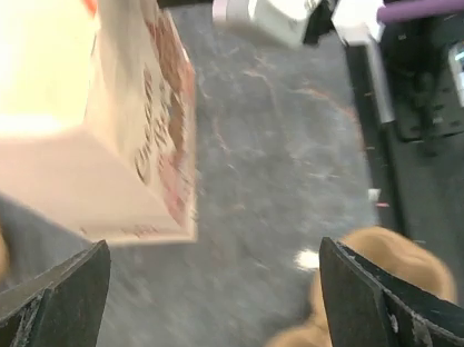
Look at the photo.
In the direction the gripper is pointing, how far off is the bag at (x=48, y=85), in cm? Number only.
11

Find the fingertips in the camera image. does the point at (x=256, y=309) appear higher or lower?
lower

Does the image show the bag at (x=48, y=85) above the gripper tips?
yes

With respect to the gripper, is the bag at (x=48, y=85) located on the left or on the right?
left

